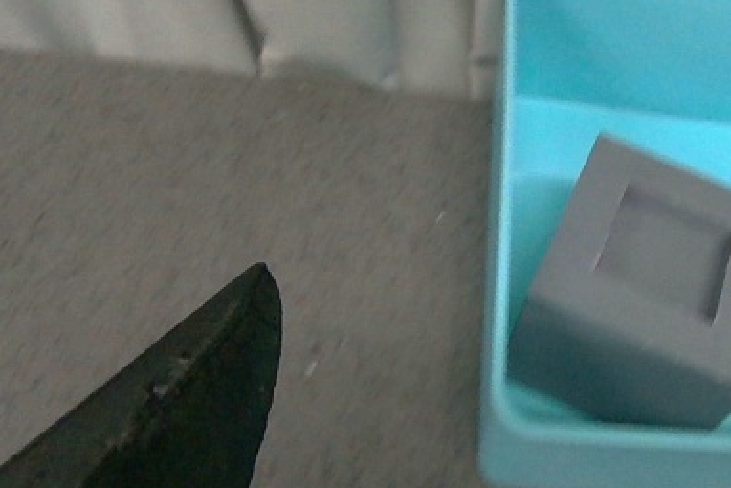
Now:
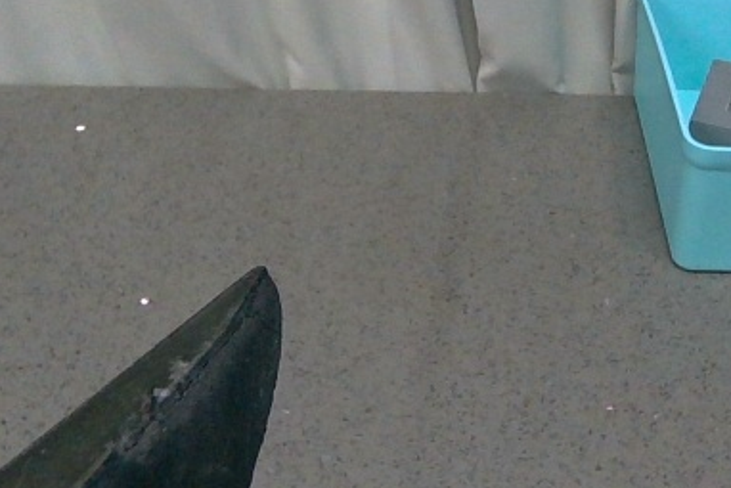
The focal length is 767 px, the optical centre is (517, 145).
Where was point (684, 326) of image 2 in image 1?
out of view
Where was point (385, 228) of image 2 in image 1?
[36, 365]
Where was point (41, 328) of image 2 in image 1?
out of view
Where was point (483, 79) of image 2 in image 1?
[268, 62]
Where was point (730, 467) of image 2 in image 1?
out of view
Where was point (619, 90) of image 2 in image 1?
[475, 91]
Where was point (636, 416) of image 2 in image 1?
out of view
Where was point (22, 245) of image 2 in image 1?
out of view
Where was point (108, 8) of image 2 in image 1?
out of view
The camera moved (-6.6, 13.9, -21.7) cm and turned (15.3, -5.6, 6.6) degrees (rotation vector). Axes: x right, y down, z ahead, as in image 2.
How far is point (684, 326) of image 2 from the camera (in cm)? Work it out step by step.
Same point in image 1: out of view, so can't triangulate
Depth by eye ≈ 44.7 cm
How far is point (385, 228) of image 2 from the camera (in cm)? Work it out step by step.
Same point in image 1: (36, 365)
Lens distortion: small
With the camera's turn undone = (36, 365) rotated by (-15.3, 5.6, -6.6) degrees = (123, 647)
Shift in y = 647 - 228 = 419 px
Pixels from centre = 647 - 145 = 502 px
Depth = (focal length · move down - pixels from centre · move ahead) / shift = (767 · 13.9 - 502 · (-21.7)) / 419 = (10661.3 - (-10893.4)) / 419 = 21554.7 / 419 = 51.4 cm
